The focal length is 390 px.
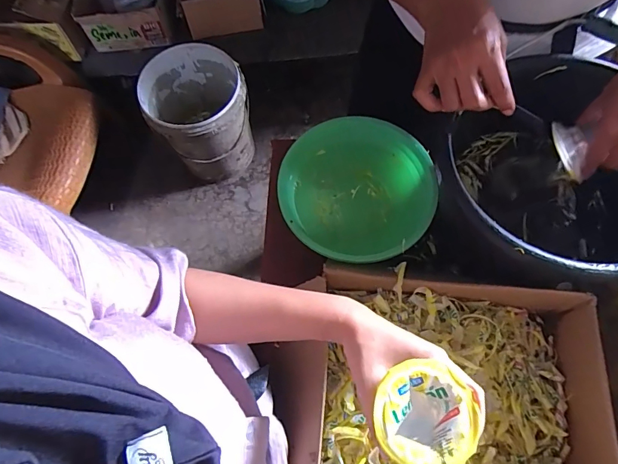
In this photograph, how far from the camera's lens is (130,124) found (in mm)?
1255

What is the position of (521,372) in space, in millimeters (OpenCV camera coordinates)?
(288, 190, 534)

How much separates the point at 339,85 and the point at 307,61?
158 mm

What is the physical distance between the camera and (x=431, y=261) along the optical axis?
0.635m

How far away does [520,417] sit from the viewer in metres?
0.501

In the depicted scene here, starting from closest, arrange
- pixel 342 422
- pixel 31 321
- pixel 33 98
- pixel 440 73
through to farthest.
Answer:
pixel 31 321, pixel 440 73, pixel 342 422, pixel 33 98

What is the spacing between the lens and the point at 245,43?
134.2 centimetres

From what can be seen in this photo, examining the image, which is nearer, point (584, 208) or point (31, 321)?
point (31, 321)

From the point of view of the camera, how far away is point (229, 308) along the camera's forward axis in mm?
348

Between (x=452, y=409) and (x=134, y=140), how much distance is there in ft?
4.210

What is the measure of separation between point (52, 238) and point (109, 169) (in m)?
1.221

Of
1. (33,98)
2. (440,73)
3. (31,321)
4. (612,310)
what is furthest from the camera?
(33,98)

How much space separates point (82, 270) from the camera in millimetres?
250

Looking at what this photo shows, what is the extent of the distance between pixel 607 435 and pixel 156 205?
4.348 feet

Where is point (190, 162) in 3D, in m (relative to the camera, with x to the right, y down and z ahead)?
(-0.404, -0.238, 1.348)

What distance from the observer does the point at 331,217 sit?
0.656 meters

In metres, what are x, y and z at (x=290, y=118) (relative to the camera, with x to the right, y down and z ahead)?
(-0.066, -0.398, 1.377)

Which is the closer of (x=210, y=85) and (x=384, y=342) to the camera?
(x=384, y=342)

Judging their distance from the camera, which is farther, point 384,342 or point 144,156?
point 144,156

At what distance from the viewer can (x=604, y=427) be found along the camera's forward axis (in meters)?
0.459

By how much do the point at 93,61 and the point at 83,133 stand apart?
0.859 feet

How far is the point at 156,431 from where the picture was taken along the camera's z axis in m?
0.194

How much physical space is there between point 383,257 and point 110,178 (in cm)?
112.6
